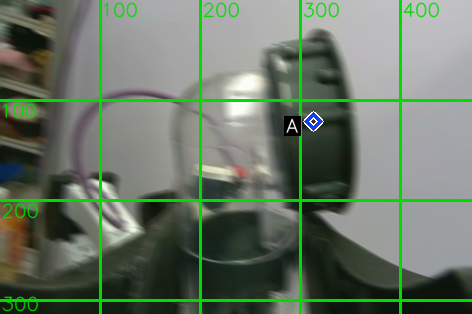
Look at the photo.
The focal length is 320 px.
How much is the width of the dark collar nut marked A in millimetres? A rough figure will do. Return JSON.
{"answer_mm": 23}

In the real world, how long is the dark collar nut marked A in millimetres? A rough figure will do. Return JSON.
{"answer_mm": 56}

